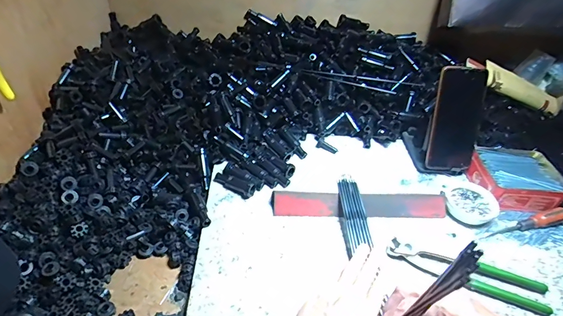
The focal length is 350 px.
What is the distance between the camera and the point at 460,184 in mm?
589

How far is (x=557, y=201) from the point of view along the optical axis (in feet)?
1.794

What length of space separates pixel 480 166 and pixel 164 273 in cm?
52.2

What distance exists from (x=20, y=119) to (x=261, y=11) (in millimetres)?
512

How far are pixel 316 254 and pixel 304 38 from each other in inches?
18.06

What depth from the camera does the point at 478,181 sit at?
0.582m

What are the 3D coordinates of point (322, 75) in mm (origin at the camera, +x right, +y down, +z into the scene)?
(78, -157, 670)

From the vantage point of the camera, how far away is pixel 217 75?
0.667m

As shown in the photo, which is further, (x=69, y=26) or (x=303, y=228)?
(x=69, y=26)

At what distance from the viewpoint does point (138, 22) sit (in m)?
0.783

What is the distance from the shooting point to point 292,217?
0.518 meters

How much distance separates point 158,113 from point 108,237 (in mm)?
228

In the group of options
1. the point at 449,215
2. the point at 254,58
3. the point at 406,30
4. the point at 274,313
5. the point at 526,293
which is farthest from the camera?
the point at 406,30

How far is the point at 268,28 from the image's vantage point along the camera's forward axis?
77.6cm

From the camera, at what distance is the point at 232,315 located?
0.401 metres

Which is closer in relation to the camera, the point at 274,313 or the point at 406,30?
the point at 274,313

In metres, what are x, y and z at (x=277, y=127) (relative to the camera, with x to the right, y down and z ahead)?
(-0.007, -0.059, 0.668)

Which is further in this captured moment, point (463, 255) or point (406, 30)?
point (406, 30)

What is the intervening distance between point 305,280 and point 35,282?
32.0 centimetres

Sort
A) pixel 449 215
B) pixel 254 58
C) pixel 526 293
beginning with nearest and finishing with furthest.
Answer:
pixel 526 293 → pixel 449 215 → pixel 254 58

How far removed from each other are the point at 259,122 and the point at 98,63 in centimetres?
31.3

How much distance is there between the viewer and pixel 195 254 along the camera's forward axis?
0.461 m

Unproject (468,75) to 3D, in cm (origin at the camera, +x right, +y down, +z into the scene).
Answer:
(30.4, -13.4, 57.0)
